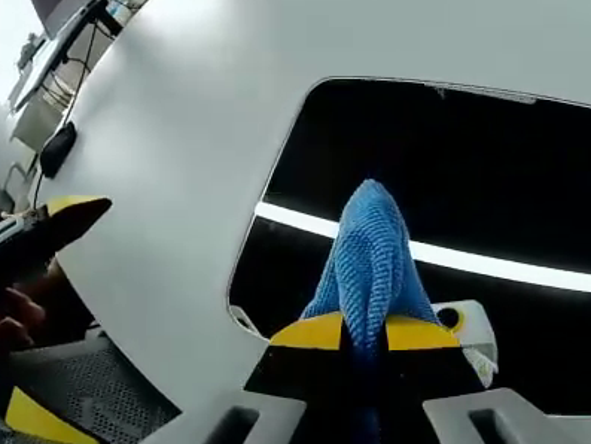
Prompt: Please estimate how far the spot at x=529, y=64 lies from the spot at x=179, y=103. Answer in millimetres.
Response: Around 287 millimetres.

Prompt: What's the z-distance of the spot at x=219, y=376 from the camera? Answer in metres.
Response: Depth: 0.161 metres.

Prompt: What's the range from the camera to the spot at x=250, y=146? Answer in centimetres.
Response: It's roughly 20.4 centimetres from the lens.

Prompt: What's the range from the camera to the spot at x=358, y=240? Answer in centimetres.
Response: I'd say 10.4 centimetres.

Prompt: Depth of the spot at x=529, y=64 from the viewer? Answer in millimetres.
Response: 132 millimetres from the camera.

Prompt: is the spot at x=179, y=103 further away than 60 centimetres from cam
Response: Nope

